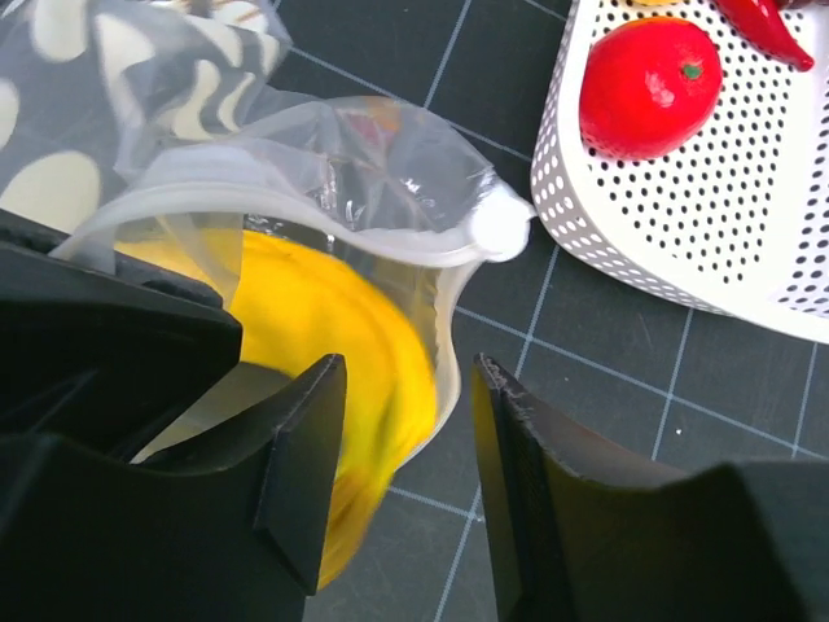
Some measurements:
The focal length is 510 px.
Is the TCP nearer the round red fruit at pixel (x=652, y=84) or the white basket at pixel (x=715, y=227)?
=> closer: the round red fruit
